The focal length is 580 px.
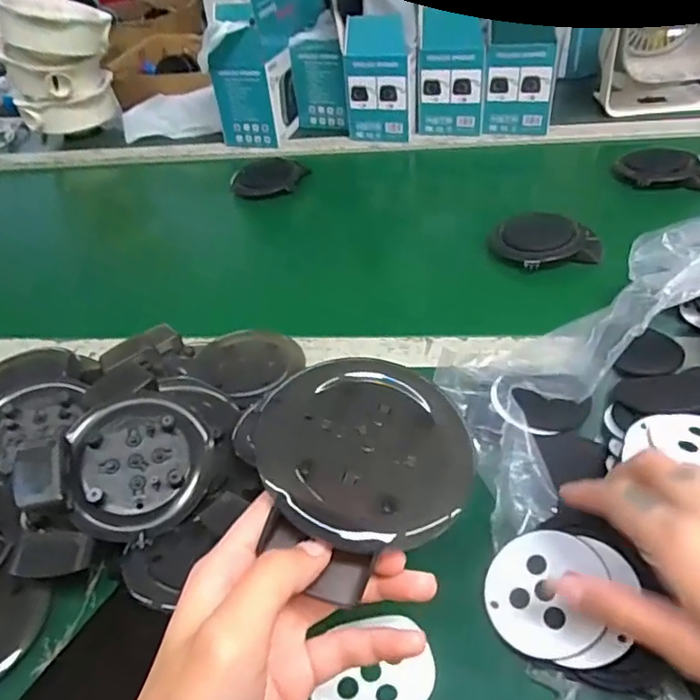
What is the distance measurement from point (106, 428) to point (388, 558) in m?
0.211

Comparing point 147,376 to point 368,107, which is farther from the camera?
point 368,107

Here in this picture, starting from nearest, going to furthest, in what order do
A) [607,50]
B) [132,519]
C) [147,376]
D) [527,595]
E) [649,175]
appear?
[527,595] → [132,519] → [147,376] → [649,175] → [607,50]

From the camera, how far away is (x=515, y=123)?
764mm

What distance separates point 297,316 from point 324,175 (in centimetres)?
22.5

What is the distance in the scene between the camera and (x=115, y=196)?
1.006m

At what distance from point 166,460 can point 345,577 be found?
16.8 cm

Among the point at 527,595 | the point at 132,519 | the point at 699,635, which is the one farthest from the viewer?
the point at 132,519

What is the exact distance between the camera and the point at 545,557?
30.5 centimetres

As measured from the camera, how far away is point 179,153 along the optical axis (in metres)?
0.834

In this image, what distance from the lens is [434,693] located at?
27.6cm

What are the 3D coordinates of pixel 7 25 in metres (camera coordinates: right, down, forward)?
(-0.442, -0.418, 0.747)

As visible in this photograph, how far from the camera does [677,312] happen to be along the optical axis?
481 mm

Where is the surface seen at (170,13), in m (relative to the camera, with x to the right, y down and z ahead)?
(-0.578, -1.080, 1.863)

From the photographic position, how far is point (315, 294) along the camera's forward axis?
0.924 metres

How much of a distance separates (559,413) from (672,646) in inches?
7.60

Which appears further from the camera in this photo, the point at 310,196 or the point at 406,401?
the point at 310,196

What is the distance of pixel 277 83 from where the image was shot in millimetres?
781

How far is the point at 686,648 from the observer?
0.217 meters

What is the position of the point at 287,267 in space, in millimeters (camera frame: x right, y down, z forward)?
(-96, -126, 884)

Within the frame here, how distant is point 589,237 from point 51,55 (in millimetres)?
735

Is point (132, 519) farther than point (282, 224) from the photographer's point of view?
No

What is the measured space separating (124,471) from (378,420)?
0.579 feet
